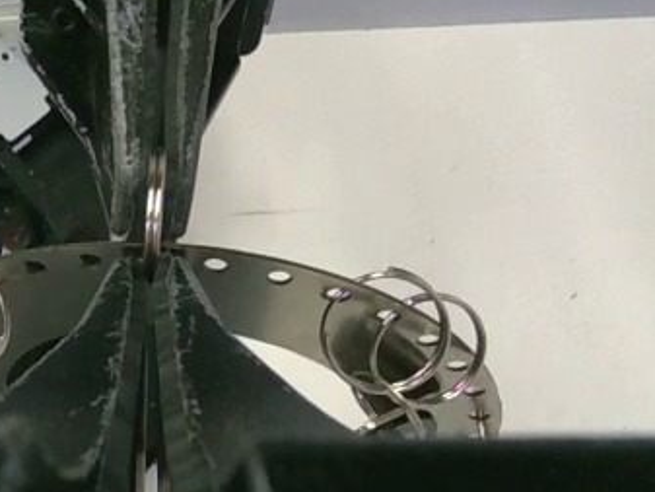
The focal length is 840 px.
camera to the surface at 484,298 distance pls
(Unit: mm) Approximately 616 millimetres.
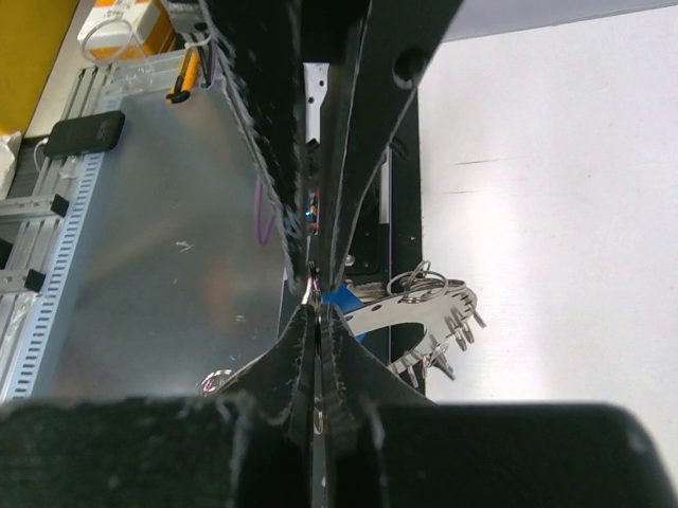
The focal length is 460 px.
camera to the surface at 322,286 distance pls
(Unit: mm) Approximately 147 millimetres.
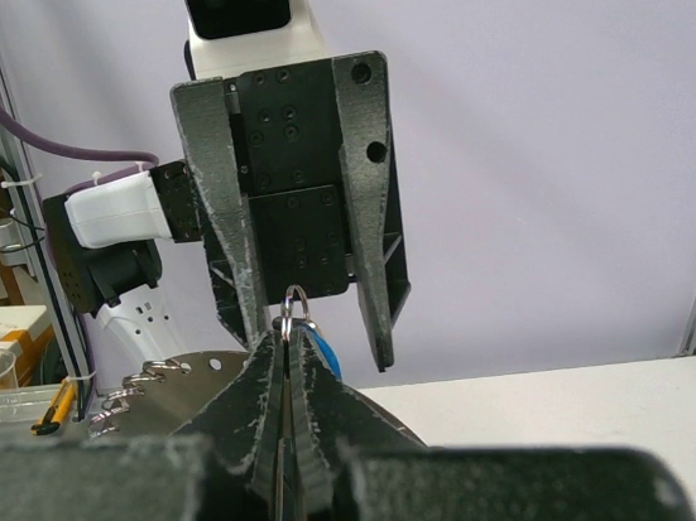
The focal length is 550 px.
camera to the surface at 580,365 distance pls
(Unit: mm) Approximately 965 millimetres.
